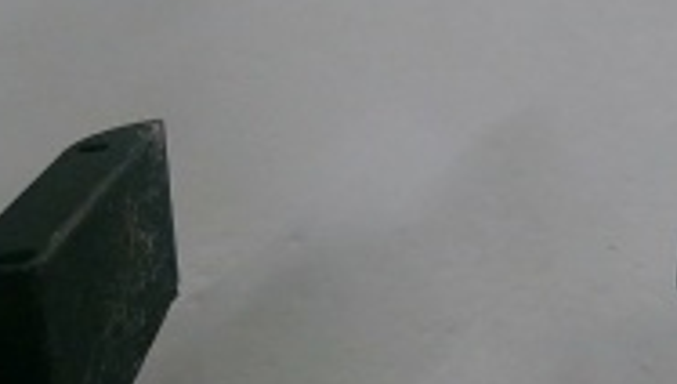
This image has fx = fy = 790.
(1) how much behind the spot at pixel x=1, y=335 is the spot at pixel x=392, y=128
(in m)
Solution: 0.073 m
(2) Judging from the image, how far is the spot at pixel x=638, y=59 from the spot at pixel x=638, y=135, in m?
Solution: 0.018 m
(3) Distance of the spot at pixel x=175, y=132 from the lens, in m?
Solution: 0.142 m
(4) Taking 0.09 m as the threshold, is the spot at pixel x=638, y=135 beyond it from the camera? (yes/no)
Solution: Yes
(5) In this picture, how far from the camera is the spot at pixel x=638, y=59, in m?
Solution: 0.159 m
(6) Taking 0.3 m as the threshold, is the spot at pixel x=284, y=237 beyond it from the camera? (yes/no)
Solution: No
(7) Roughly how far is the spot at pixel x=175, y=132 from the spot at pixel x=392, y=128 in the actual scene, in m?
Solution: 0.039 m
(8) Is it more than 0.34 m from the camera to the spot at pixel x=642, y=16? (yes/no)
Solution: No
